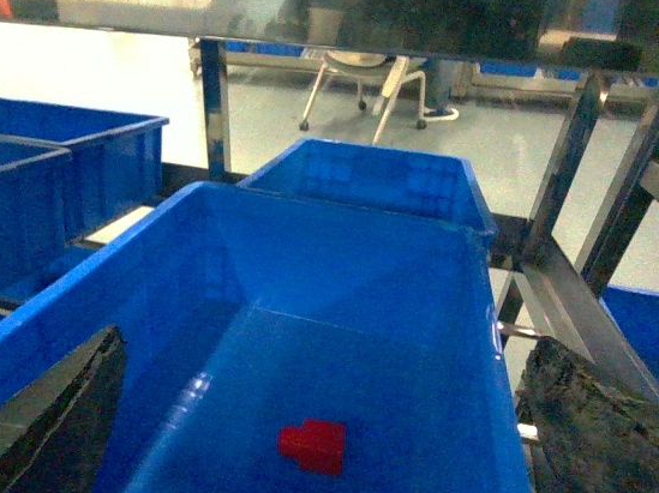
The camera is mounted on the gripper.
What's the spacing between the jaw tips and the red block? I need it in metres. about 0.35 m
